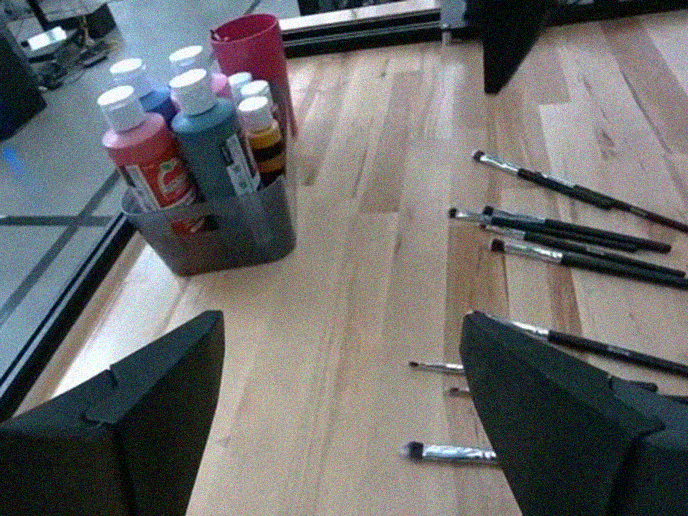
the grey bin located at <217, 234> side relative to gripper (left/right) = Left
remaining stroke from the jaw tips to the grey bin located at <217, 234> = 28 cm
